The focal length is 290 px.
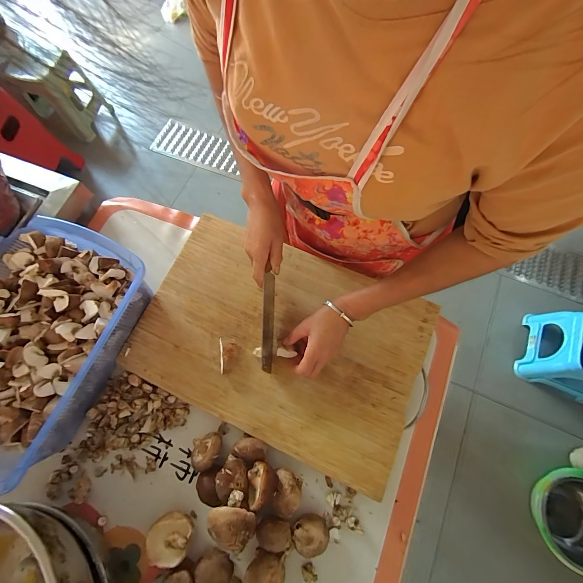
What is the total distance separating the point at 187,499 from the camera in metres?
0.45

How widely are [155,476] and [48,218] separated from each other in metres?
0.48

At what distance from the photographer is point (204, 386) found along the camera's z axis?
48.4cm

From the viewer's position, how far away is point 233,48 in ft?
0.75

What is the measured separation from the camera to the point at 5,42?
129.6 centimetres

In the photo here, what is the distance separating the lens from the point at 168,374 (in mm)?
486

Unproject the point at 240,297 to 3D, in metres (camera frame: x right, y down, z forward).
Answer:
(-0.095, 0.012, 0.532)

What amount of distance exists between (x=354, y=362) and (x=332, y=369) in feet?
0.13

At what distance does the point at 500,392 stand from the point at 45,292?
165.6cm

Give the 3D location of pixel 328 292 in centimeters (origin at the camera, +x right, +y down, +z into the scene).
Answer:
(6.6, 0.2, 53.4)

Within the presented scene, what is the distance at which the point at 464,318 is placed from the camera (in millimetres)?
1374

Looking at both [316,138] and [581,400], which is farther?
[581,400]

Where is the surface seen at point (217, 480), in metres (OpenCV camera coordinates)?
(-0.105, 0.266, 0.406)

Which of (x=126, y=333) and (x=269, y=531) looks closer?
(x=269, y=531)

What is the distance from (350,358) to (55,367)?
45.9 centimetres

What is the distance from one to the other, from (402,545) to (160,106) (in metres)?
2.45

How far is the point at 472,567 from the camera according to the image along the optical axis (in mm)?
1059

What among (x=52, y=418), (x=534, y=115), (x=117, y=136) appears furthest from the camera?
(x=117, y=136)

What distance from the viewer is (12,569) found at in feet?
1.21

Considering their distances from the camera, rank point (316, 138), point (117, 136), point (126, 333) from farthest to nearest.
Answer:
1. point (117, 136)
2. point (126, 333)
3. point (316, 138)

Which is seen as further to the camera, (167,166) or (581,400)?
(167,166)

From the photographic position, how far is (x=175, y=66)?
198.4 centimetres

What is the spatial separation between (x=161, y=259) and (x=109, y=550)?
474mm
